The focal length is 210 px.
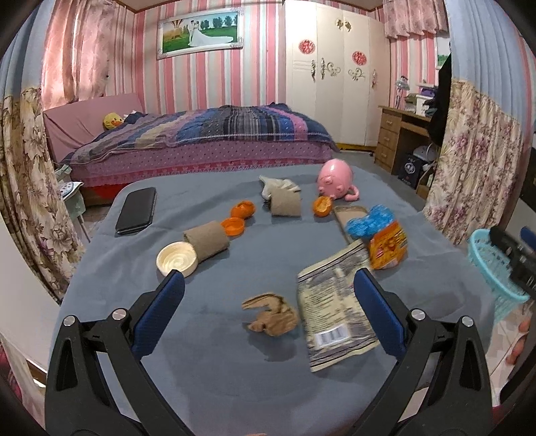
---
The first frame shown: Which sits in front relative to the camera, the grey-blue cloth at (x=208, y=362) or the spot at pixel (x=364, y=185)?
grey-blue cloth at (x=208, y=362)

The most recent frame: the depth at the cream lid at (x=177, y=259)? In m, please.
0.279

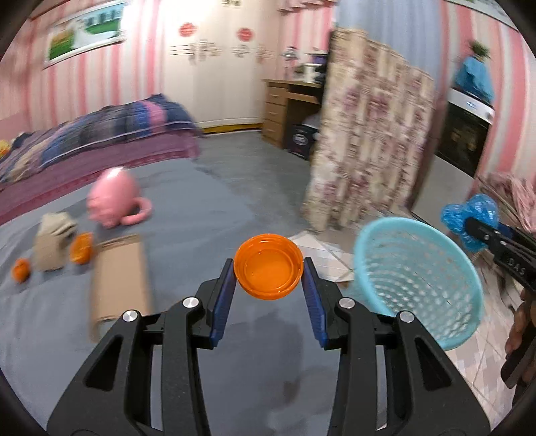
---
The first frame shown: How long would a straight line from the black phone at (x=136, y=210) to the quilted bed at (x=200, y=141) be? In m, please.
0.924

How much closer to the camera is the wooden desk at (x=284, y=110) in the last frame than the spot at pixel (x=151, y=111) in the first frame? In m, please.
0.766

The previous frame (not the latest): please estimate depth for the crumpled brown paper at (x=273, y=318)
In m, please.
0.178

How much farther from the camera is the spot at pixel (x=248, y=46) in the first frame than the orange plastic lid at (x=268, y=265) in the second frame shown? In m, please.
2.212

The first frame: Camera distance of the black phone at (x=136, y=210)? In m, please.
0.373

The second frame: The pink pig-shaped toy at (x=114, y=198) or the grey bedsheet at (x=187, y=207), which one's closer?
pink pig-shaped toy

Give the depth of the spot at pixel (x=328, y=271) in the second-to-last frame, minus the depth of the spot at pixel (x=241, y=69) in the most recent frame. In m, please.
-1.955

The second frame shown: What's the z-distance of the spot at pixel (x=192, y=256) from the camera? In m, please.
0.229

